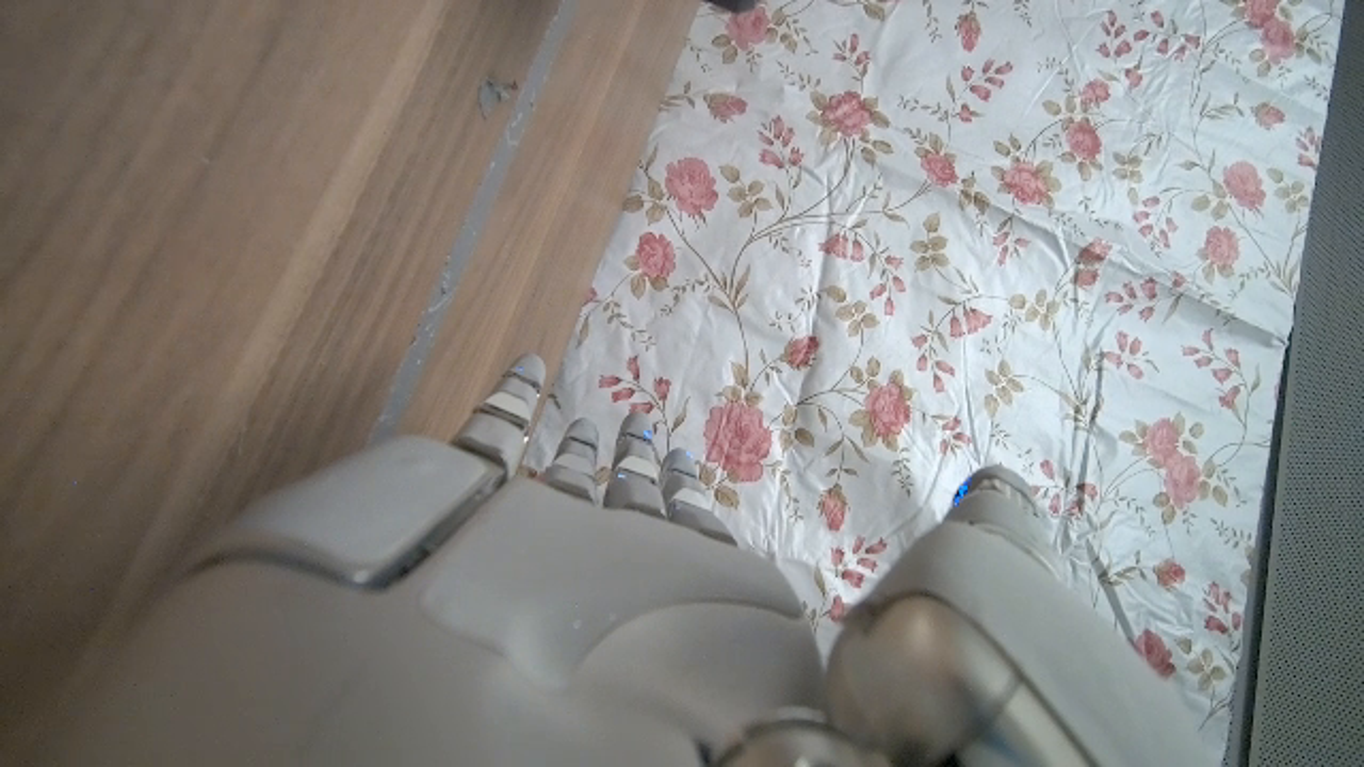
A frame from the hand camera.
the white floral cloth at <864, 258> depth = 57 cm
